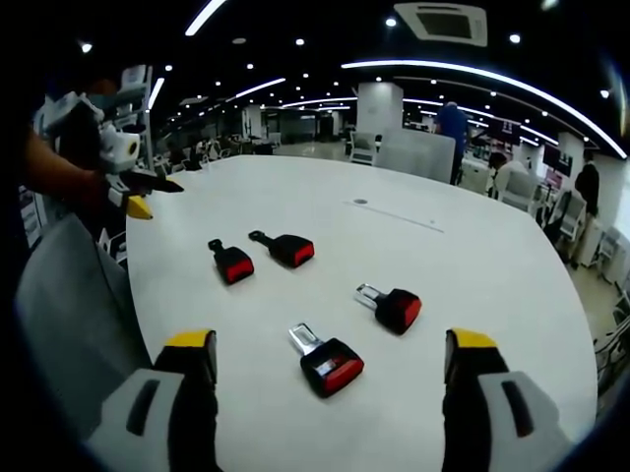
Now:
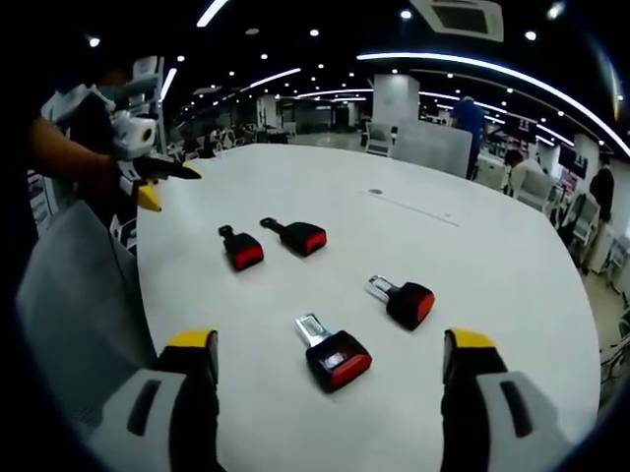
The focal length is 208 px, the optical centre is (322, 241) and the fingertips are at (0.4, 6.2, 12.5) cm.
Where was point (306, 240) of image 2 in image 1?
[294, 252]
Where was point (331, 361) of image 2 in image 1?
[324, 367]
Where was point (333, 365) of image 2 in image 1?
[326, 371]
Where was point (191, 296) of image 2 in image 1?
[183, 310]
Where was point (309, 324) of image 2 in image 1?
[301, 333]
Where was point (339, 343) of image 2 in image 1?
[331, 350]
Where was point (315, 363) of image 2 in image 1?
[309, 370]
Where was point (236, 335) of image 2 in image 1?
[230, 346]
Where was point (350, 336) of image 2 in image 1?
[342, 343]
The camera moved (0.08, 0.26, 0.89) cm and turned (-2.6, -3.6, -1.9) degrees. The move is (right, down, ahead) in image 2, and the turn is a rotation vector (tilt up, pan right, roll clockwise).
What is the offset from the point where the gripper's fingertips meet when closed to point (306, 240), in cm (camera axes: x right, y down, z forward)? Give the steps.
In image 1: (294, 252)
Lens distortion: small
Without the rotation = (294, 252) rotated by (2.6, 3.6, 1.9) degrees = (307, 242)
Disparity in y = 242 - 240 = 2 px, too small to triangulate
Estimated depth ~ 30.6 cm
Right of the camera = (x - centre x) * depth / focal length = (306 - 322) * 30.6 / 208 = -2.4 cm
Down from the camera = (y - centre y) * depth / focal length = (240 - 241) * 30.6 / 208 = -0.1 cm
From the fingertips = (right, down, depth) - fingertips = (-2.4, -0.1, 30.6) - (0.4, 6.2, 12.5) = (-2.8, -6.3, 18.1) cm
Is that point where the fingertips would close? no
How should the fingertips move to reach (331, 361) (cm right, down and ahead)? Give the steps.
In image 1: (324, 367)
Lens distortion: too large to triangulate
Estimated depth ~ 15.6 cm
Right of the camera ~ 0.8 cm
Down from the camera ~ 10.2 cm
From the fingertips = (right, down, depth) - fingertips = (0.8, 10.2, 15.6) - (0.4, 6.2, 12.5) = (0.4, 4.0, 3.1) cm
Is that point where the fingertips would close? no
